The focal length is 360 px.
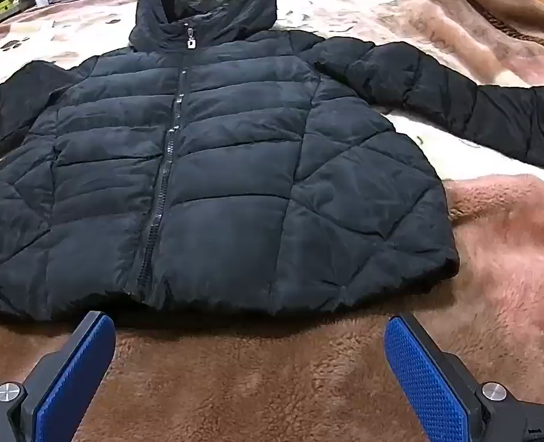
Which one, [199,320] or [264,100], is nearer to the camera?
[199,320]

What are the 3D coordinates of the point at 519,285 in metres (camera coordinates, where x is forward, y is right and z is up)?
(0.246, 0.208, -0.053)

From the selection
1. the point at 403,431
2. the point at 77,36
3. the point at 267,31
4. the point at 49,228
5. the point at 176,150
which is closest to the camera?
the point at 403,431

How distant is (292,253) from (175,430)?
0.496 feet

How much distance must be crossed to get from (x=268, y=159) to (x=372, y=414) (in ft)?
0.777

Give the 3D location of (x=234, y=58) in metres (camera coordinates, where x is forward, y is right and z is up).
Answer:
(0.523, -0.056, 0.255)

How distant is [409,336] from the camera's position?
0.325ft

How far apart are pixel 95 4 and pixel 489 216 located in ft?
4.429

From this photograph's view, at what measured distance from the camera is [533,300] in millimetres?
232

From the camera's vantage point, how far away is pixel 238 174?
1.056 ft

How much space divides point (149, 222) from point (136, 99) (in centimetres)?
24.4

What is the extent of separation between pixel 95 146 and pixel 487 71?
2.008ft

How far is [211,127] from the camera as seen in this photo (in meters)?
0.392

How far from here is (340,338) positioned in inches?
9.46

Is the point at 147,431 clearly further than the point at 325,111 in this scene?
No

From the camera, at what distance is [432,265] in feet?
0.773

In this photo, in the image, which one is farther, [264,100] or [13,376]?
[264,100]

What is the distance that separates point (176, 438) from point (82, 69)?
23.41 inches

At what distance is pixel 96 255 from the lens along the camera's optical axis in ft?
0.839

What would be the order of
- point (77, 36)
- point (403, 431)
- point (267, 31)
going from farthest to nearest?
point (77, 36), point (267, 31), point (403, 431)

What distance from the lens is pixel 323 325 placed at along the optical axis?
0.247 meters

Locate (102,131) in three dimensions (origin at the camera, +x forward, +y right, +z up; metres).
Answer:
(0.394, -0.205, 0.110)

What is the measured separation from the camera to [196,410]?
210mm
